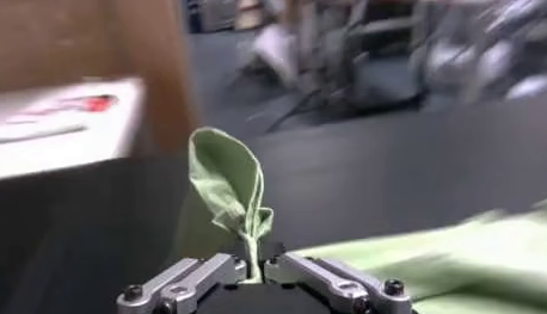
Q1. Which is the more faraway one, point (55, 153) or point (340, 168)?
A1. Point (55, 153) is the more distant one.

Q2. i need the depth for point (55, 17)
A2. About 113.9 cm.

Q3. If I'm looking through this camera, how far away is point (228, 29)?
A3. That's 608.0 cm.

